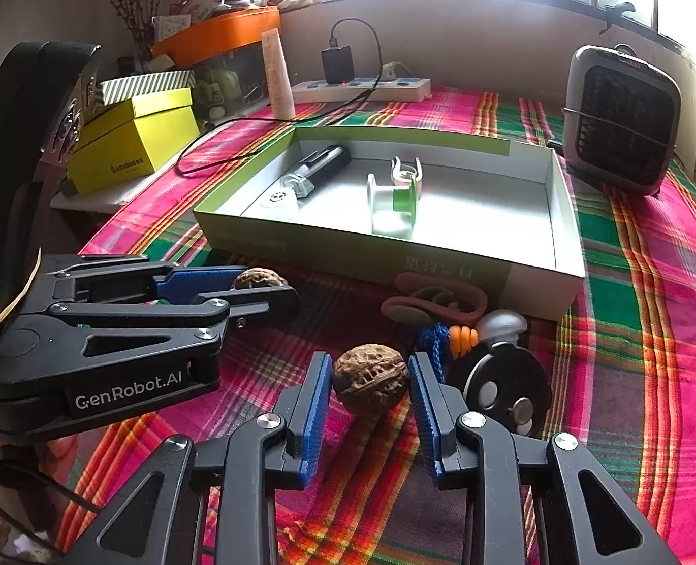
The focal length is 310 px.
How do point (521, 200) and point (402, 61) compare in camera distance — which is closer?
point (521, 200)

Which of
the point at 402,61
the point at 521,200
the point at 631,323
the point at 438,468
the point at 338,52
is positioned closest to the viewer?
the point at 438,468

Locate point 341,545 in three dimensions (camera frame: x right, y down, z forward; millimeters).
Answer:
(-4, 102, 89)

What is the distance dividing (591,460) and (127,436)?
8.09 inches

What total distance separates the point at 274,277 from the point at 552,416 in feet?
0.48

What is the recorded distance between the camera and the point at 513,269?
12.5 centimetres

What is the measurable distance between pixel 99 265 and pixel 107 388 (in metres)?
0.10

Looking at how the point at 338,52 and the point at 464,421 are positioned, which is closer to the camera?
the point at 464,421

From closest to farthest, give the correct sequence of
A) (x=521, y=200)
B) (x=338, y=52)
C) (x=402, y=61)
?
(x=521, y=200)
(x=338, y=52)
(x=402, y=61)

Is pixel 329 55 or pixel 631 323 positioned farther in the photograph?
pixel 329 55

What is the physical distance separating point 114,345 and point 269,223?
0.383 feet

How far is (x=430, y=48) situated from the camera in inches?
18.01

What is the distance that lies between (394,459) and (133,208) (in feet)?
1.29

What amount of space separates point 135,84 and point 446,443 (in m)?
0.54

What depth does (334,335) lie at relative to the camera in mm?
157

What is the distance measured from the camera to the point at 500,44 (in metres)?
0.39

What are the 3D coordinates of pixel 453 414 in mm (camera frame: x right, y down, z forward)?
(29, 37, 78)

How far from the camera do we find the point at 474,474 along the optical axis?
0.06 meters

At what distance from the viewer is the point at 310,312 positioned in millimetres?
168

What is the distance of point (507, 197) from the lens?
20.9 centimetres

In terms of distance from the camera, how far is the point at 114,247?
0.872 ft

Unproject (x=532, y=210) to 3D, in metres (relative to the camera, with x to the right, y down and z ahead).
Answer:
(0.133, -0.053, 0.195)

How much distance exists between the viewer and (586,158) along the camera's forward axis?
0.687 feet
